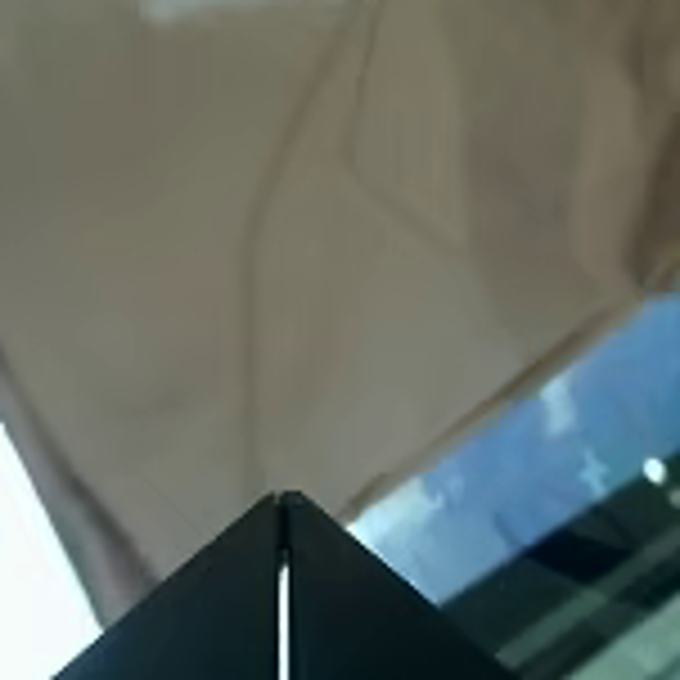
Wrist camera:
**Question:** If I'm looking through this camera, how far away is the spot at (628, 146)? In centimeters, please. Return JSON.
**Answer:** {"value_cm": 48.5}

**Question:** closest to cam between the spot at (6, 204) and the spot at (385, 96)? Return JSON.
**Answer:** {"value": "spot at (6, 204)"}

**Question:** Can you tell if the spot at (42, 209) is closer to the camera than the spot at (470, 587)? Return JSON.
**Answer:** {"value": true}

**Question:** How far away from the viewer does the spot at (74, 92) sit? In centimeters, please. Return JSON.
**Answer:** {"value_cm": 34.3}

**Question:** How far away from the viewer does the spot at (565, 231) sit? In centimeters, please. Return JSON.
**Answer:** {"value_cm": 46.2}

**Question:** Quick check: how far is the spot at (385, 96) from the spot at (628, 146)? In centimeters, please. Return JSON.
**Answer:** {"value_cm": 13.1}

